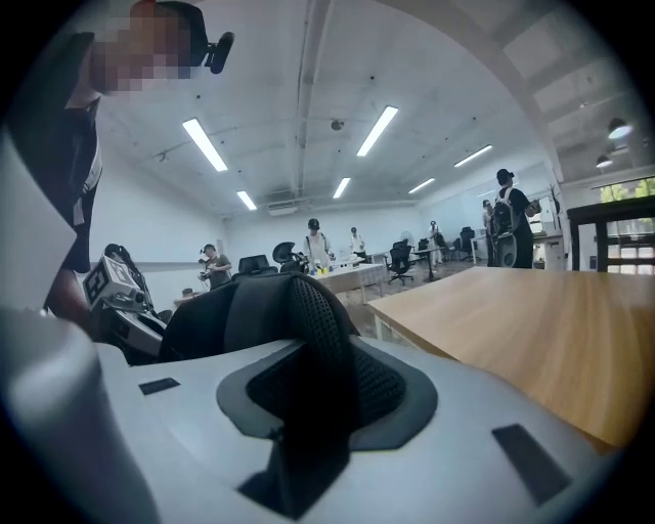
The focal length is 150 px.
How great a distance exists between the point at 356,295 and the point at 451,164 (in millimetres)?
5535

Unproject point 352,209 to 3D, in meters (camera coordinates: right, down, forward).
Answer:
(0.885, -1.969, 5.659)

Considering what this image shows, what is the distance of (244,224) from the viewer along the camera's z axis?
5.173 m

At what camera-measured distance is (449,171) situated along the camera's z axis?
4195mm

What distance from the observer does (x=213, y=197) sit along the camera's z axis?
3.624 meters

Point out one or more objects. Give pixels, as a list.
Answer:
- bag (221,306)

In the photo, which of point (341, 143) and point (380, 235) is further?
point (380, 235)

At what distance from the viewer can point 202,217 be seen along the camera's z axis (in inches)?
145.35

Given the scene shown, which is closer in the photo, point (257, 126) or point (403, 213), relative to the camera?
point (257, 126)

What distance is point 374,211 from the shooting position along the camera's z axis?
18.913 feet

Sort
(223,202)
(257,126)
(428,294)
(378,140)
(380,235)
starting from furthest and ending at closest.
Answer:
(380,235) → (223,202) → (378,140) → (257,126) → (428,294)

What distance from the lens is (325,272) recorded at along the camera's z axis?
2297 mm

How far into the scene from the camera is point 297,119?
205.5 centimetres

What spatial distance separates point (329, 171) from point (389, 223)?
3.070m

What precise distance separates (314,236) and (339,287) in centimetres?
101.8

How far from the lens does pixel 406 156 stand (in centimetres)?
395.7

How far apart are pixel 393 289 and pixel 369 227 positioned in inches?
119.41

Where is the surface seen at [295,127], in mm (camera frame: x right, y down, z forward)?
(-629, -2486, 2315)
